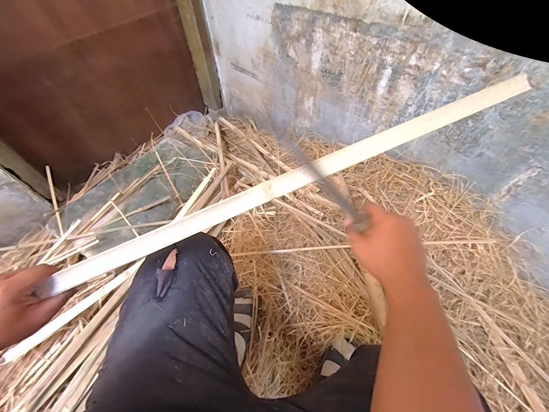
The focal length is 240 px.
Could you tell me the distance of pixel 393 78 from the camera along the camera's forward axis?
2.159 feet

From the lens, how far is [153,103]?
4.009ft

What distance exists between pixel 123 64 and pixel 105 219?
26.00 inches

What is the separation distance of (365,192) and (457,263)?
30.5 cm

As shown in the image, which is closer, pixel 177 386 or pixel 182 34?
pixel 177 386

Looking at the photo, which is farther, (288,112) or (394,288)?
(288,112)

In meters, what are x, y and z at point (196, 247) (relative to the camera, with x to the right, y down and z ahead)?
(-0.141, 0.076, 0.439)

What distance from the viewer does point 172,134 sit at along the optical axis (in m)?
1.235

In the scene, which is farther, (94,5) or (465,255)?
(94,5)

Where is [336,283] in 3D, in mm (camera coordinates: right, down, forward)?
(183, 229, 712)

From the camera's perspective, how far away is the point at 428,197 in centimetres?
68.0

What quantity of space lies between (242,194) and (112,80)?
104.9 cm

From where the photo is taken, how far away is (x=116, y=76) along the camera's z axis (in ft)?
3.331

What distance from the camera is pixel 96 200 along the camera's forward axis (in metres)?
0.885

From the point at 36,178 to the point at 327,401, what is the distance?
1.190m

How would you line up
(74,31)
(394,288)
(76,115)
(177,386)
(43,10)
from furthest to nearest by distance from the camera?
(76,115), (74,31), (43,10), (177,386), (394,288)

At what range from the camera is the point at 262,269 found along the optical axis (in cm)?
77.1

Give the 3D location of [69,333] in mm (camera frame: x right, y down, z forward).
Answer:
(-608, 379, 720)

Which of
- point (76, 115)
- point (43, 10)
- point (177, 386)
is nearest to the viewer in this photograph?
point (177, 386)

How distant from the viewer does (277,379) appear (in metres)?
0.636

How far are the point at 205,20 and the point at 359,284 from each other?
1168 mm

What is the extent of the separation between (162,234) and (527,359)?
0.896 metres

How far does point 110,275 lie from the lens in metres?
0.776
